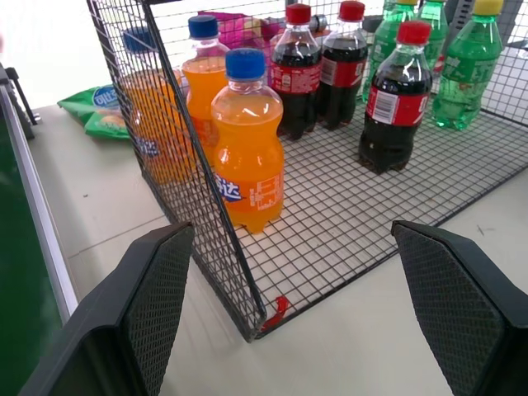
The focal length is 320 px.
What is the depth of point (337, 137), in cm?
44.2
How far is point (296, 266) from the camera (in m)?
0.275
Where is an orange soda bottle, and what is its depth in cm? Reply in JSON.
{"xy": [246, 109], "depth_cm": 23.7}
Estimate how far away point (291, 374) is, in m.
0.209
